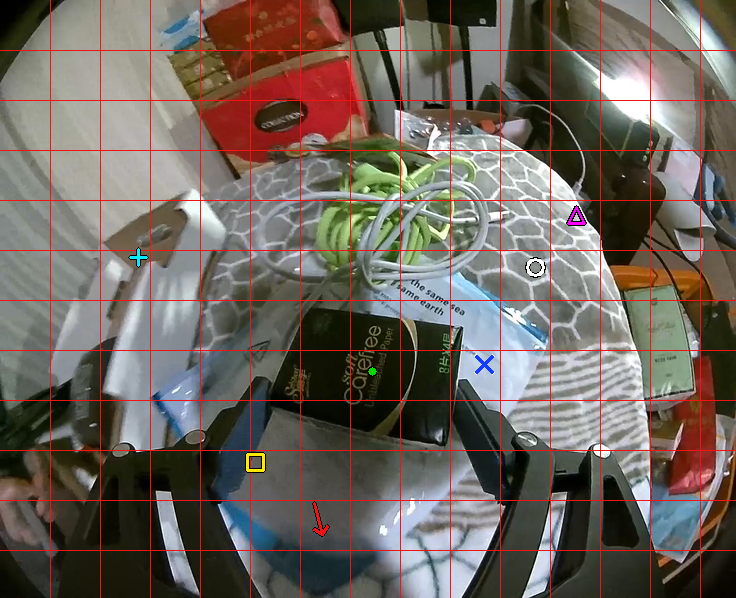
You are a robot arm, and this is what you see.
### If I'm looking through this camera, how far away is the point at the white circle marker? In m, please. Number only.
0.165

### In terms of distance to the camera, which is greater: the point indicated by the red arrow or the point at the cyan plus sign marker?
point at the cyan plus sign marker

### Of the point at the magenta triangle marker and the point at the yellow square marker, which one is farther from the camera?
point at the magenta triangle marker

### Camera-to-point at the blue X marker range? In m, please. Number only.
0.139

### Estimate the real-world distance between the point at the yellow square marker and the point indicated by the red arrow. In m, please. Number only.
0.052

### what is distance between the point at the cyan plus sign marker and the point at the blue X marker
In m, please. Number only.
0.365

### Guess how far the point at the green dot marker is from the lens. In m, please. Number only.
0.106

